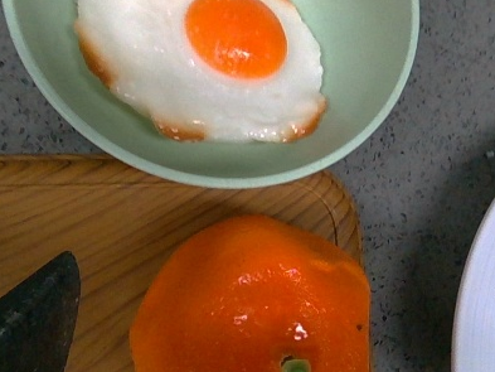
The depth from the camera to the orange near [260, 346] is 12.6 centimetres.
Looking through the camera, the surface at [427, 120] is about 23.3 centimetres away.
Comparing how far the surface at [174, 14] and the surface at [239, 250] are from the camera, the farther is the surface at [174, 14].
